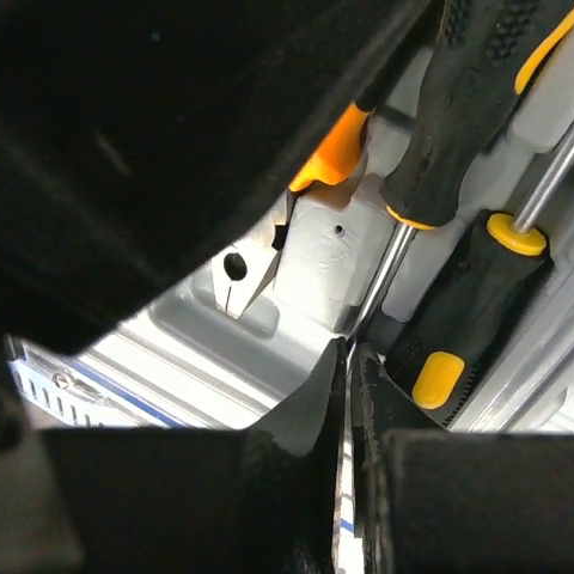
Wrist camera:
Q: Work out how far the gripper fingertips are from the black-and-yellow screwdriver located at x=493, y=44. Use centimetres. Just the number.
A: 9.4
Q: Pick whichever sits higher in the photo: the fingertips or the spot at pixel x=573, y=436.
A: the fingertips
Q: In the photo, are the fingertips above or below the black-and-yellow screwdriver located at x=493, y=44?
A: below
